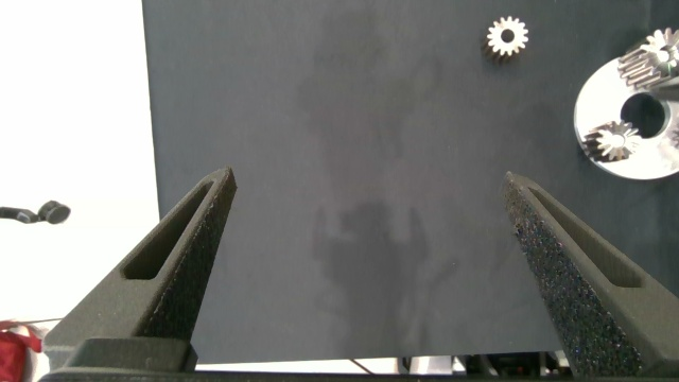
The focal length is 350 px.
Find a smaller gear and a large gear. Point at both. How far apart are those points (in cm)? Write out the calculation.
Smaller gear: at (505, 38), depth: about 37.8 cm
Large gear: at (649, 65), depth: about 34.9 cm
Offset in the image plane: about 13.9 cm
Depth offset = 37.8 - 34.9 = 2.9 cm
Straight-line distance = sqrt(offset in the image plane^2 + depth offset^2) = sqrt(13.9^2 + 2.9^2) = 14.2 cm
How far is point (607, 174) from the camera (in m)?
0.386
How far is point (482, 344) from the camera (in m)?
0.398
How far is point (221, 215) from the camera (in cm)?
11.2
